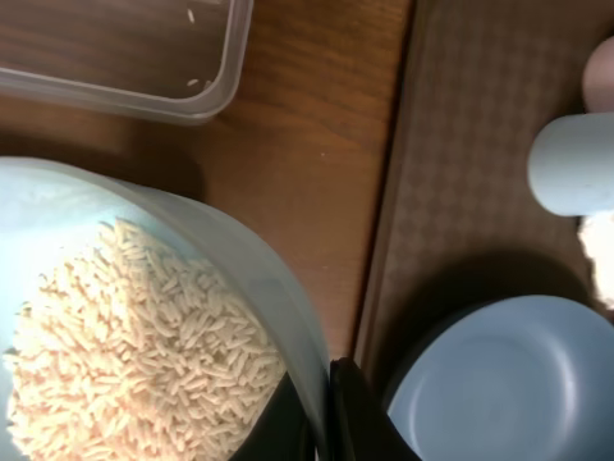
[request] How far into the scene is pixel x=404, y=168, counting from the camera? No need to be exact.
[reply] 11 inches.
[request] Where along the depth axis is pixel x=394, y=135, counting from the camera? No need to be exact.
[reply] 11 inches.
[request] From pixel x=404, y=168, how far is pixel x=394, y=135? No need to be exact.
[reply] 1 inch.
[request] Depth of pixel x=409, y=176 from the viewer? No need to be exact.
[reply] 11 inches.
